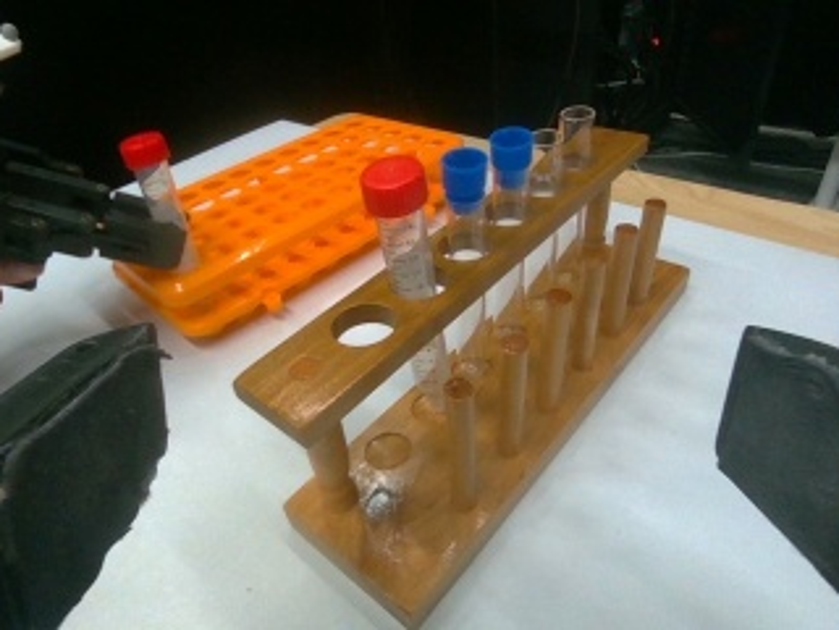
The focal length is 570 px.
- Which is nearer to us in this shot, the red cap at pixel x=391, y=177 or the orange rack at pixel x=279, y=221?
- That's the red cap.
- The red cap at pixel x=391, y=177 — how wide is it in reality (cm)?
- It measures about 2.0cm.
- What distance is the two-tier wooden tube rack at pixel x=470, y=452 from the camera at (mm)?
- The depth is 194mm.
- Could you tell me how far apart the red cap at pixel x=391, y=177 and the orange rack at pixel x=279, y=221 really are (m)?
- Approximately 0.195m.
